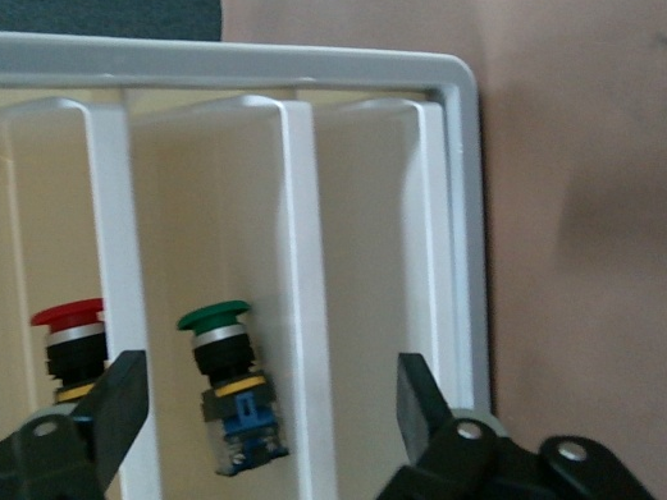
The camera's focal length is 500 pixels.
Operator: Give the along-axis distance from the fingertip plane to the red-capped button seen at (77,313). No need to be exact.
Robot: roughly 0.07 m
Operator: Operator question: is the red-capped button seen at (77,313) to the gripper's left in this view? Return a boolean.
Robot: true
